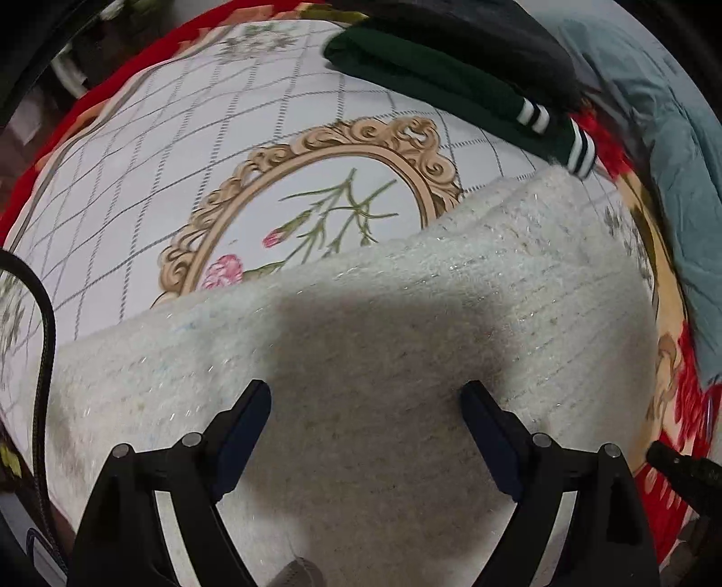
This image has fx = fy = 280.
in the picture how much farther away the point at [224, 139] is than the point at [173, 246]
1.3 in
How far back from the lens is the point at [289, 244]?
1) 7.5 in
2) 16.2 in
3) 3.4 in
1) 7.5 in
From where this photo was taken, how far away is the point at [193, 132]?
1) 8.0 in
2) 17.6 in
1) 8.0 in
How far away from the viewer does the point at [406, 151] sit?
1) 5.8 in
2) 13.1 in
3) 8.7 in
3) 8.7 in
